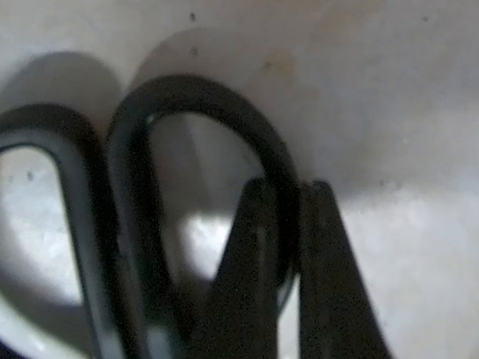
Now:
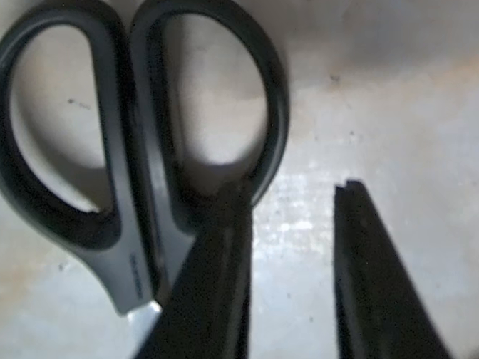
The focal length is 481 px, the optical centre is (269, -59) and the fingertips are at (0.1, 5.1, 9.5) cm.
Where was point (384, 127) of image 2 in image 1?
[462, 15]
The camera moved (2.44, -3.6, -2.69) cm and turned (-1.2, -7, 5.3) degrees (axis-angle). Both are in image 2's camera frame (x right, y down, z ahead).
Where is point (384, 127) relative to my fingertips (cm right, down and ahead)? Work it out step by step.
Match in image 1: (462, 15)
Lens distortion: small
Without the rotation = (462, 15) rotated by (1.2, 7, -5.3) degrees = (539, -13)
Disparity in x = 539 - 384 = 155 px
Pixels from centre = 539 - 269 = 270 px
Depth = (focal length · move right - pixels from centre · move ahead) / disparity = (481 · 2.44 - 270 · (-2.69)) / 155 = (1173.64 - (-726.3)) / 155 = 1899.94 / 155 = 12.3 cm
Right of the camera ≈ 2.9 cm
Down from the camera ≈ 4.5 cm
Offset = (right, down, depth) - fingertips = (2.9, 4.5, 12.3) - (0.1, 5.1, 9.5) = (2.8, -0.6, 2.8) cm
If I closed now, would that point be between the fingertips? no
